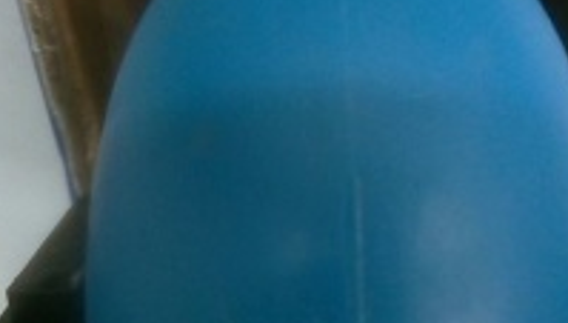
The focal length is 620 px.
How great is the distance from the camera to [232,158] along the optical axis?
6.8 cm

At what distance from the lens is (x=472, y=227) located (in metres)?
0.07

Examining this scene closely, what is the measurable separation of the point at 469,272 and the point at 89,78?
51 mm

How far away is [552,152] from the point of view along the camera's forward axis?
7.2cm

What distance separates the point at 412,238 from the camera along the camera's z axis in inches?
2.53

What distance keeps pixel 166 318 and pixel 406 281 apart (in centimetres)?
2.6

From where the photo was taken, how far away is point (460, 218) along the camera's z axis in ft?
0.22

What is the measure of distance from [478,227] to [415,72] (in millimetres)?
18

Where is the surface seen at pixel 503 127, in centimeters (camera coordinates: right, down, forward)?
(2.4, -0.4, 7.0)

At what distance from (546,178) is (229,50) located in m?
0.04

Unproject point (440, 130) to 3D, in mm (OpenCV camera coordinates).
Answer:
(17, -3, 68)

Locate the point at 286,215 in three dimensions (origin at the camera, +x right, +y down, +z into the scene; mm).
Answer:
(0, 6, 65)

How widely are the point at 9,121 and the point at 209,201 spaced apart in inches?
9.05

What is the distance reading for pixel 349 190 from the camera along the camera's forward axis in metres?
0.07

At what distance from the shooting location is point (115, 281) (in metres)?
0.07

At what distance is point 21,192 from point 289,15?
0.24 metres

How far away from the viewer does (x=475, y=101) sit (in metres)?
0.07

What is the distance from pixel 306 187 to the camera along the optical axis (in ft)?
0.21
